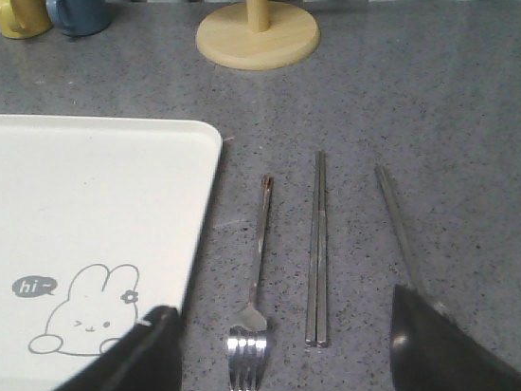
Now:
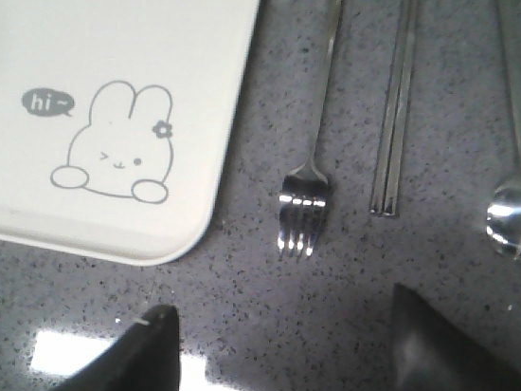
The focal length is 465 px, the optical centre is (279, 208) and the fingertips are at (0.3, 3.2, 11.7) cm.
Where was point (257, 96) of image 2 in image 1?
[208, 264]
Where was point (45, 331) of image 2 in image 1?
out of view
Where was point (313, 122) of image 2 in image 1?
[253, 278]
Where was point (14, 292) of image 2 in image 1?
out of view
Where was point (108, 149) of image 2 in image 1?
[82, 317]
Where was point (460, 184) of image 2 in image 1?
[377, 314]
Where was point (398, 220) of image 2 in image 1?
[330, 348]
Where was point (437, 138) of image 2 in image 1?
[352, 281]
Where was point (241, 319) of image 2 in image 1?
out of view
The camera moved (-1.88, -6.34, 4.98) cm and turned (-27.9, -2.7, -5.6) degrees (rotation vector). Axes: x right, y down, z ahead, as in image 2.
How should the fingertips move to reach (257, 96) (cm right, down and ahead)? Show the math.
In image 1: (208, 264)
Lens distortion: small
Without the rotation = (208, 264) rotated by (27.9, 2.7, 5.6) degrees = (233, 23)
Disparity in y = 23 - 96 = -73 px
Pixels from centre = 23 - 208 = -185 px
Depth = (focal length * move down - pixels from centre * move ahead) / disparity = (465 * (-6.34) - (-185) * 4.98) / (-73) = (-2948.1 - (-921.3)) / (-73) = -2026.8 / (-73) = 27.8 cm
Right of the camera = (x - centre x) * depth / focal length = (257 - 279) * 27.8 / 465 = -1.3 cm
Down from the camera = (y - centre y) * depth / focal length = (96 - 208) * 27.8 / 465 = -6.7 cm
Offset = (right, down, depth) - fingertips = (-1.3, -6.7, 27.8) - (0.3, 3.2, 11.7) = (-1.6, -9.9, 16.1) cm
Would closing now pinch that exact spot? no
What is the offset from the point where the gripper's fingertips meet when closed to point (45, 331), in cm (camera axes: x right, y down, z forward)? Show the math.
In image 1: out of view, so can't triangulate
Depth by eye ~ 24.9 cm
Right of the camera ~ -12.4 cm
Down from the camera ~ 6.5 cm
Offset = (right, down, depth) - fingertips = (-12.4, 6.5, 24.9) - (0.3, 3.2, 11.7) = (-12.7, 3.3, 13.2) cm
Would closing now pinch that exact spot? no
